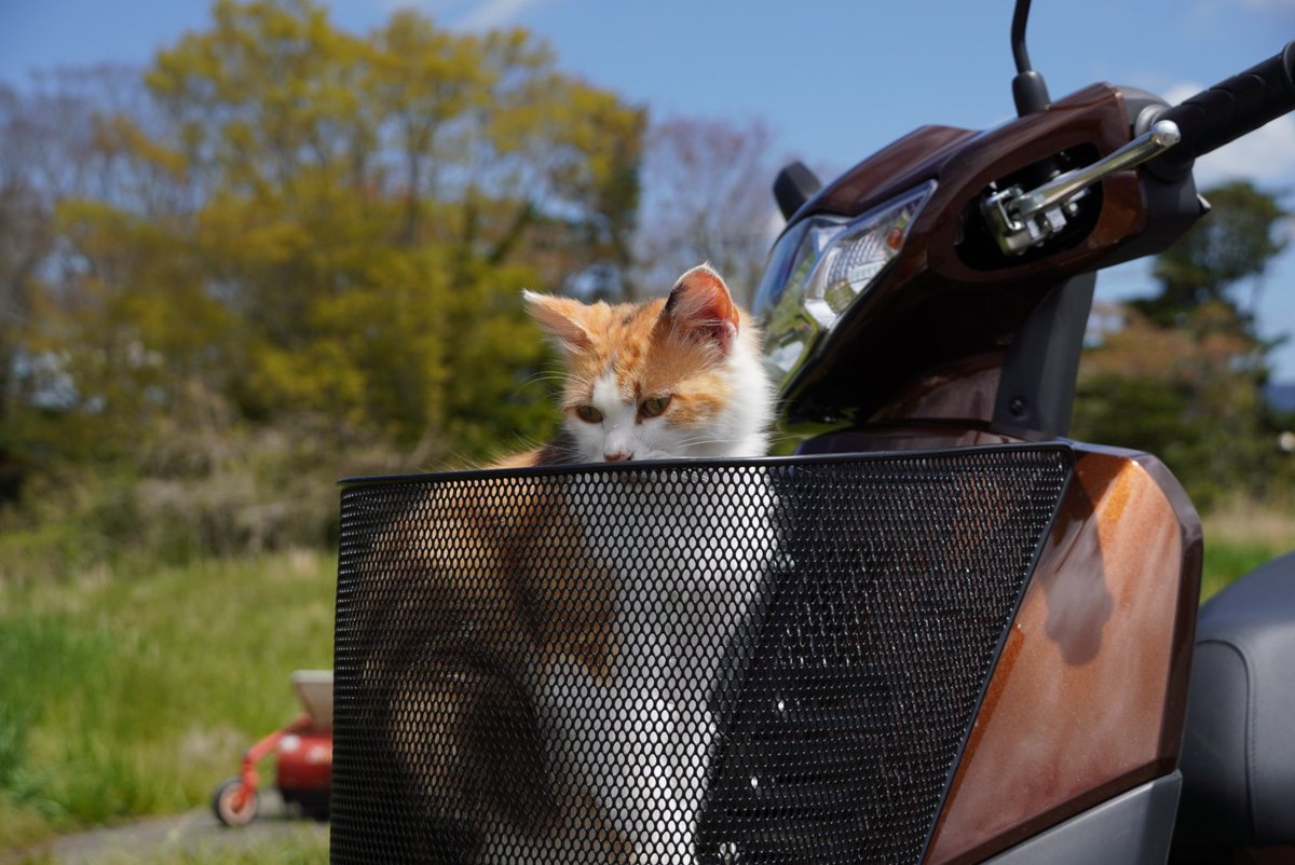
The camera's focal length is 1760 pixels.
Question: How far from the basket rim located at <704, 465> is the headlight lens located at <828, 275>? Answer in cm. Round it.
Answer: 30 cm.

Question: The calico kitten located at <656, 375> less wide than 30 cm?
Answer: Yes.

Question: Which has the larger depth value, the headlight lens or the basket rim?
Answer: The headlight lens.

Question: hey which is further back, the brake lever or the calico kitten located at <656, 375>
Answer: The calico kitten.

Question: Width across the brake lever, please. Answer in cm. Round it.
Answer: 2 cm.

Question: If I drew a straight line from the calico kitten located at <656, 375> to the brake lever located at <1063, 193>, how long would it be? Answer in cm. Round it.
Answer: 27 cm.

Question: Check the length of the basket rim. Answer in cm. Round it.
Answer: 35 cm.

